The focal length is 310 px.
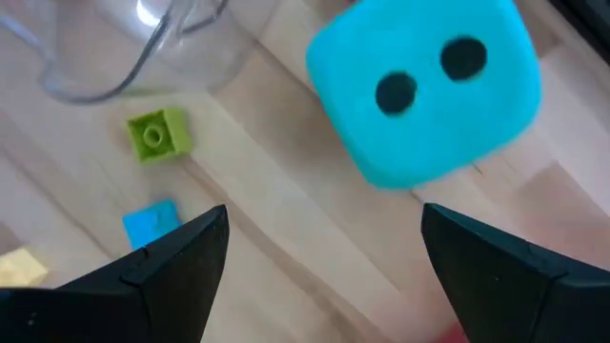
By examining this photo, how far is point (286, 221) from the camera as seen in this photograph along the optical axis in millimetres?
226

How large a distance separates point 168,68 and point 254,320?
0.203m

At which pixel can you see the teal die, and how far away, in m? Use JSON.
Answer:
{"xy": [426, 95], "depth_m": 0.121}

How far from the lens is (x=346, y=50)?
0.404 ft

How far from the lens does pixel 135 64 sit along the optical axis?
0.734 feet

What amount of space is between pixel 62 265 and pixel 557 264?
0.341 metres

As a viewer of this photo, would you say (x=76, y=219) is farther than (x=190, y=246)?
Yes

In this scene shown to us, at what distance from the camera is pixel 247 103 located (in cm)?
21.5

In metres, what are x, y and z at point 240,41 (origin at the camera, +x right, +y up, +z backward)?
(-0.042, 0.087, -0.208)

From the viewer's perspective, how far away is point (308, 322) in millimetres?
238

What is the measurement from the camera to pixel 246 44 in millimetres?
208

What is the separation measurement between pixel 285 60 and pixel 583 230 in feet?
0.718

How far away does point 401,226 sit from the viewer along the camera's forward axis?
212 millimetres

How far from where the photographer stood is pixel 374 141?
128 mm

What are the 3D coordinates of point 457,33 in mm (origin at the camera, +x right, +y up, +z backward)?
(58, 51, -115)

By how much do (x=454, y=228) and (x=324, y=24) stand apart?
0.518 ft

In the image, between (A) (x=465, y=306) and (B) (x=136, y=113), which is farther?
(B) (x=136, y=113)

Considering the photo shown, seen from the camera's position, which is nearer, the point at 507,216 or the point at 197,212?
the point at 507,216
